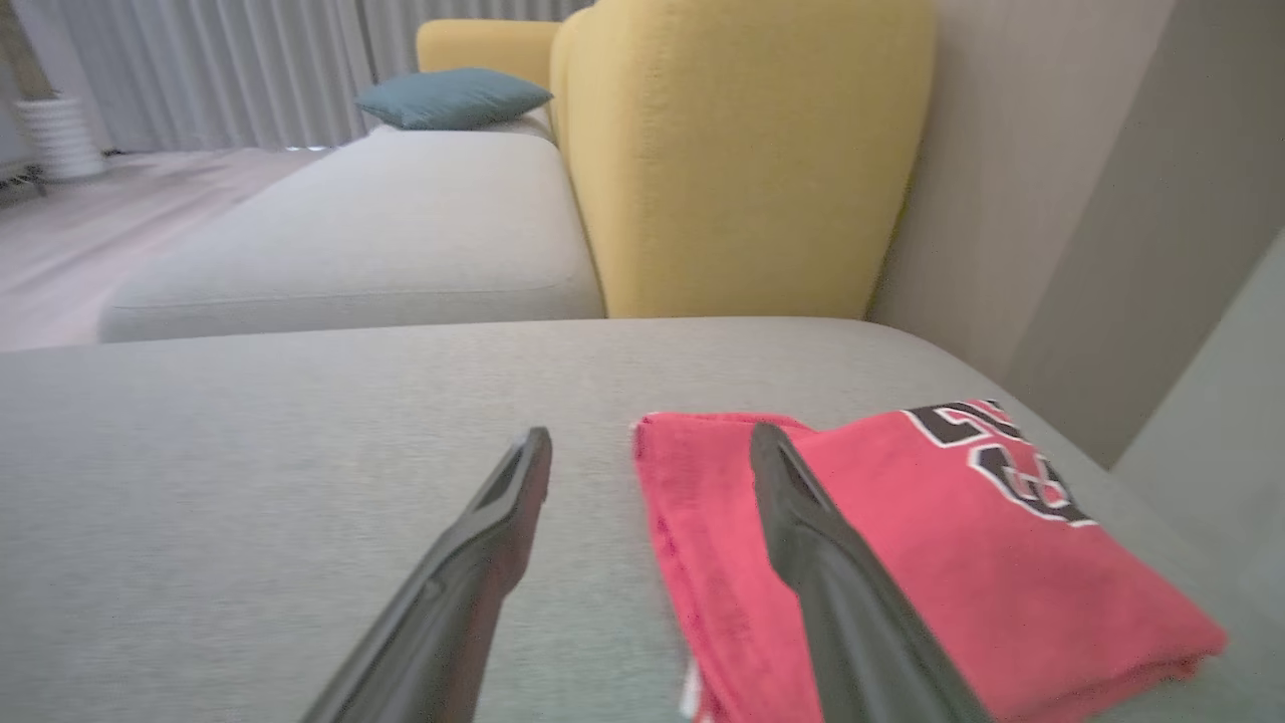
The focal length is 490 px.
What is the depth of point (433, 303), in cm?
54.3
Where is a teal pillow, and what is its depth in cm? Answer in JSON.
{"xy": [462, 98], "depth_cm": 142.2}
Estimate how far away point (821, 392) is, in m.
0.330
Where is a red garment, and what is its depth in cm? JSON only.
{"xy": [1059, 621], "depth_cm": 16.6}
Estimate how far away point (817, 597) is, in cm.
7.5
